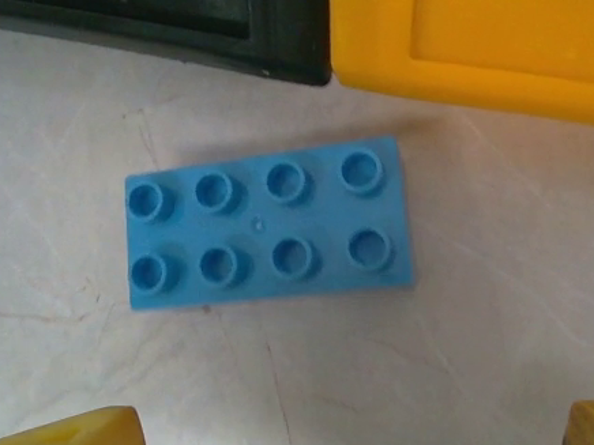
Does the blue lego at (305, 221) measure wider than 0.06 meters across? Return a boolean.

False

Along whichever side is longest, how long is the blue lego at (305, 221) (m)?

0.063 meters.

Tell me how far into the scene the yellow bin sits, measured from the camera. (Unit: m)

0.089 meters.

